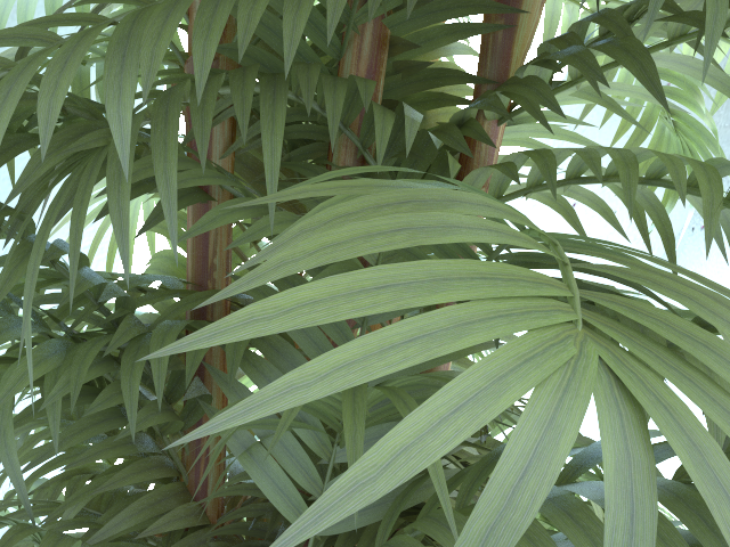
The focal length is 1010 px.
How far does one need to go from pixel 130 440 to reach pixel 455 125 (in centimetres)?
26

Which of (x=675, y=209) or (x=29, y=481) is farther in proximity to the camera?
(x=675, y=209)

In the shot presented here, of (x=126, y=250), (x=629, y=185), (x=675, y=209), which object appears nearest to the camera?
(x=126, y=250)

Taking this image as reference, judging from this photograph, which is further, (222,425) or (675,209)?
(675,209)

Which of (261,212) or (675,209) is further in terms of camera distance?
(675,209)

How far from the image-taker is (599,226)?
6.69 feet

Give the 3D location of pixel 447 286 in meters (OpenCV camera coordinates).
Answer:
(0.02, 0.00, 0.23)

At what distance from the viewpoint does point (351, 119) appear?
0.57 meters

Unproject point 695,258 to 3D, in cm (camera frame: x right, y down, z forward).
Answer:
(65, -3, 206)

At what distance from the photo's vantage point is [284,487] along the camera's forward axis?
52 centimetres

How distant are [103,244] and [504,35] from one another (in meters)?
1.31

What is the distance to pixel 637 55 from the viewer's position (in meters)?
0.48

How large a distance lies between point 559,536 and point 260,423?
0.51 feet

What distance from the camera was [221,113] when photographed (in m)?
0.60

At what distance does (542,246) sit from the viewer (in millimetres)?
276

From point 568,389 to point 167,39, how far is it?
27 cm

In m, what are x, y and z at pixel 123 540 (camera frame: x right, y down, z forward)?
(-0.15, 0.16, 0.60)

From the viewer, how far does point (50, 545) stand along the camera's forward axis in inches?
17.4

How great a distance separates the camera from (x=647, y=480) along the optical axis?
20 cm

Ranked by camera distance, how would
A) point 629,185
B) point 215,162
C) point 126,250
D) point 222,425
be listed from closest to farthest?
point 222,425 → point 126,250 → point 629,185 → point 215,162

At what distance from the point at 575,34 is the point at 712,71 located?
3.8 inches

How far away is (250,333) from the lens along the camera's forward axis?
0.21 metres

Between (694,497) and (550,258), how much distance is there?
0.12 m
